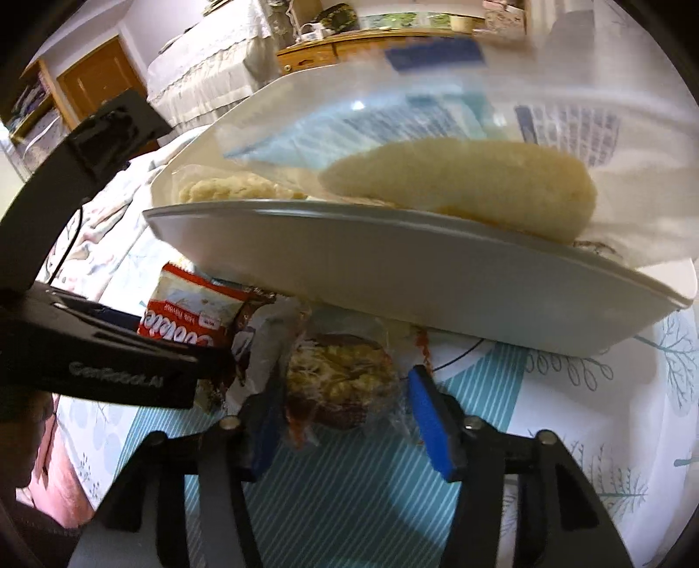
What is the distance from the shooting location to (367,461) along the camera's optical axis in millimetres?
117

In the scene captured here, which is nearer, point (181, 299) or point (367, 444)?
point (367, 444)

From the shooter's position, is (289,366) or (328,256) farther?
(289,366)

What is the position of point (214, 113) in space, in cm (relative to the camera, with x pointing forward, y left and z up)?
(119.4, 84.8, 116.5)

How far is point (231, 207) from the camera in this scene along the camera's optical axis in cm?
9.2

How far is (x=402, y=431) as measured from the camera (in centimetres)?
12.1

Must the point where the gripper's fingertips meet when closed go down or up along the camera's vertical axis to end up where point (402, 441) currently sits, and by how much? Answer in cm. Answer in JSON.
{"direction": "down", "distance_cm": 3.4}

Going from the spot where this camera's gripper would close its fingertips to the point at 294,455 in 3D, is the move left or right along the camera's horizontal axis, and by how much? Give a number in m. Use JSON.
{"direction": "left", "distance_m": 0.031}

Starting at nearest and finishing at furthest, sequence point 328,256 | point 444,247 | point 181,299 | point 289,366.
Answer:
point 444,247 < point 328,256 < point 289,366 < point 181,299

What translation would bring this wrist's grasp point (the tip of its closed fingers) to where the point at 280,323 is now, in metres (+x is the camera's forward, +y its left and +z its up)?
(0.017, 0.041, 0.024)

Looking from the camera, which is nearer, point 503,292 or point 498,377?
point 503,292

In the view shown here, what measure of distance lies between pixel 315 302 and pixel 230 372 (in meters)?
0.066

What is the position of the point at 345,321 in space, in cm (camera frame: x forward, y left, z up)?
(15.2, 0.3, -1.2)

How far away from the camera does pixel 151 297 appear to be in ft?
0.463

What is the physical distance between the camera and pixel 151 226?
126 millimetres

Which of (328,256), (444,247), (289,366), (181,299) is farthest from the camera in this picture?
(181,299)

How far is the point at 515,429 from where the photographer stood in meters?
0.108

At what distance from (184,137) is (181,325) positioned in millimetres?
1057

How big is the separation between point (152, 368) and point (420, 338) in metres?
0.127

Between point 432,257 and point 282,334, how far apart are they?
0.094 metres

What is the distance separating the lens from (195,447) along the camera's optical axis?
0.067 meters

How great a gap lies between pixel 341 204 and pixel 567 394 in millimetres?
152

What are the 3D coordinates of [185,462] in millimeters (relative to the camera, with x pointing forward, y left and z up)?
(61, 52, -51)

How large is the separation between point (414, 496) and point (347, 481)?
0.034 m

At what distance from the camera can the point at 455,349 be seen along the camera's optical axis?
0.136 metres

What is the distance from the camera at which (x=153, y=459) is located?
0.185 feet

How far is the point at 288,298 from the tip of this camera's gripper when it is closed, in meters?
0.062
